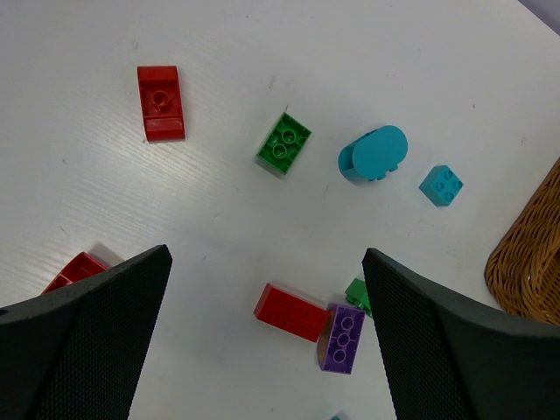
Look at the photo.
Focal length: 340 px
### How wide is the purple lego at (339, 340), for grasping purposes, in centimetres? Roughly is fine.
4 cm

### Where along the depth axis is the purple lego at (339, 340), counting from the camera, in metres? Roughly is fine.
0.32 m

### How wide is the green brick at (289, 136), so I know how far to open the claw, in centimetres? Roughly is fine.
3 cm

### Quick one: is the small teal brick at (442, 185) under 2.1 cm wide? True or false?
False

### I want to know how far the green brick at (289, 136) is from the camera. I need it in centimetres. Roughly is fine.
32 cm

